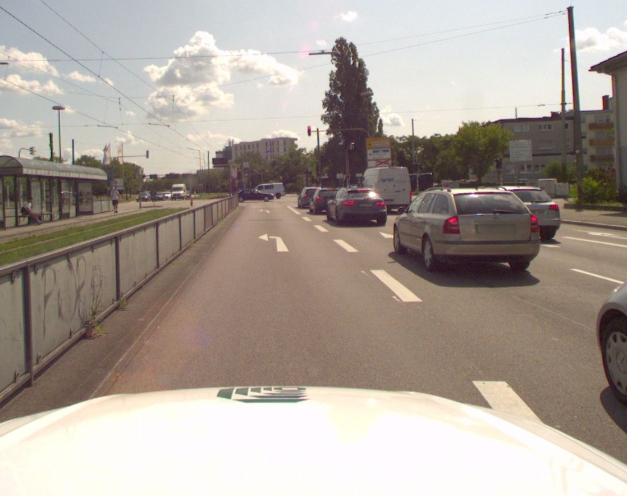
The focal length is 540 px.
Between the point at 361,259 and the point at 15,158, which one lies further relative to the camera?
the point at 15,158

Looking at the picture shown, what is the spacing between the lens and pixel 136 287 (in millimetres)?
7374

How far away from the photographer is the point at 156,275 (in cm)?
870

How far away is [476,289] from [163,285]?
15.0ft

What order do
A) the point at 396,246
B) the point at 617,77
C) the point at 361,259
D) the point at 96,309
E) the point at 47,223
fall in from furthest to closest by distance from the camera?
the point at 617,77, the point at 47,223, the point at 396,246, the point at 361,259, the point at 96,309

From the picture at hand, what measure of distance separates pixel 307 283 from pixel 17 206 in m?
20.5

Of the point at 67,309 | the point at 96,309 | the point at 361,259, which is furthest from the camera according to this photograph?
the point at 361,259

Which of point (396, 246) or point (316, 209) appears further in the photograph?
point (316, 209)

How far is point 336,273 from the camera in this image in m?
9.67

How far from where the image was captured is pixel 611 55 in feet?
88.0

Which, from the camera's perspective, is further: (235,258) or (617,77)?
(617,77)

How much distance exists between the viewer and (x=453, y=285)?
857 centimetres

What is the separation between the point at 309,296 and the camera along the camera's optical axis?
25.3 feet

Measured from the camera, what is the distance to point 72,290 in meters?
4.92

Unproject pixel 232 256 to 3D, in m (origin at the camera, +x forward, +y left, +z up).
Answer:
(11.93, 1.86, -0.17)

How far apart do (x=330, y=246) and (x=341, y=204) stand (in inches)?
316

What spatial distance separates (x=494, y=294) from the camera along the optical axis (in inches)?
308

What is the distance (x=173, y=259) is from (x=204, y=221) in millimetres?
6053

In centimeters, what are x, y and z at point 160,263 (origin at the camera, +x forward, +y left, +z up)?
(931, 270, -27)

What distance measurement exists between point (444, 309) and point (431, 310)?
25 cm

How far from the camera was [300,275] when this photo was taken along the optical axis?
9478mm

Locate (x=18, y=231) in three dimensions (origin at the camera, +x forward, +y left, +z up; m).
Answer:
(20.03, 11.54, 0.60)

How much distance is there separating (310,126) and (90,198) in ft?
68.8
